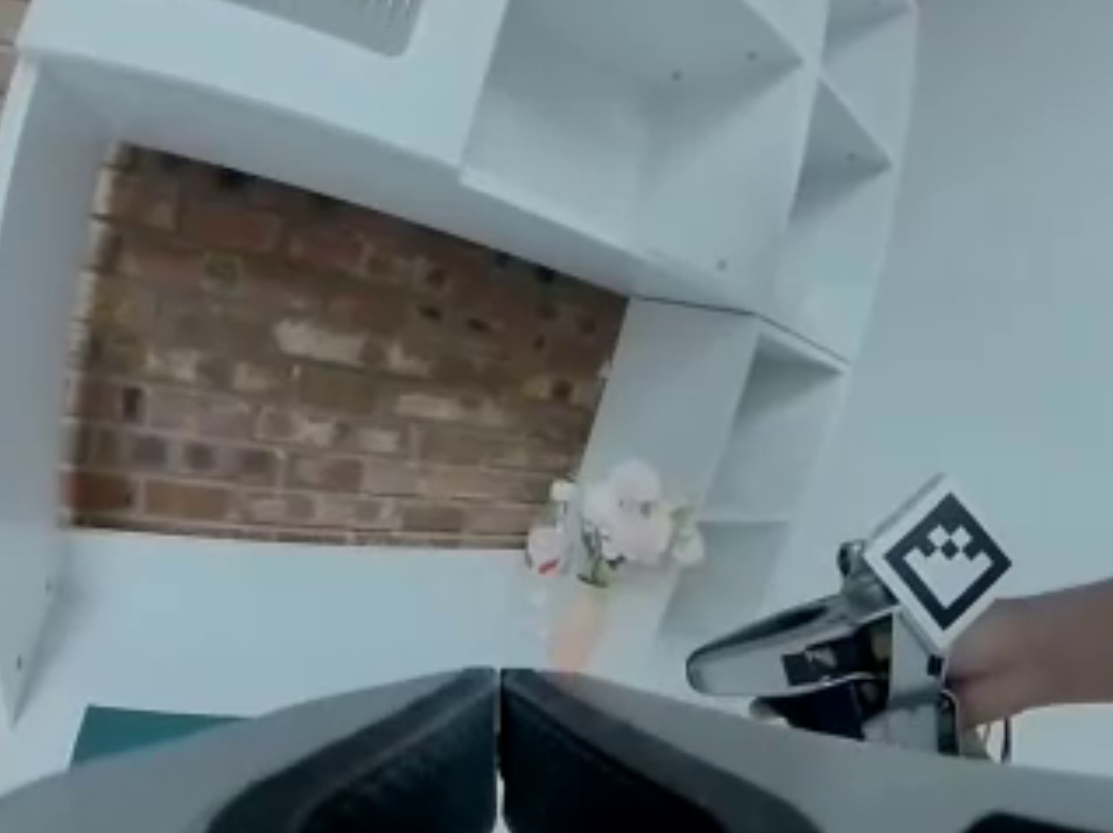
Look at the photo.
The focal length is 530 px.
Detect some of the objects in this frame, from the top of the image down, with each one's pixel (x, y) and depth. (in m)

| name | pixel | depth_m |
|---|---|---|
| pink flower vase | [579, 624] | 0.649 |
| green mat | [106, 729] | 0.303 |

